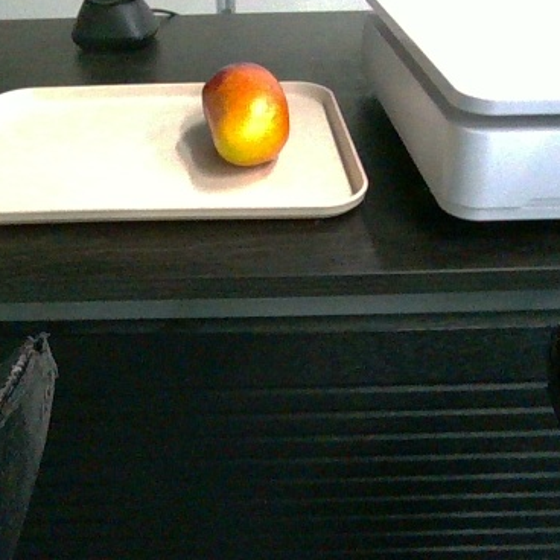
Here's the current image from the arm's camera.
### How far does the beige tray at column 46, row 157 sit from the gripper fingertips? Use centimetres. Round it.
40

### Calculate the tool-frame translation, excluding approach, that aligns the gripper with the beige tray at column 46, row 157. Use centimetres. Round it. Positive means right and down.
-16, 13

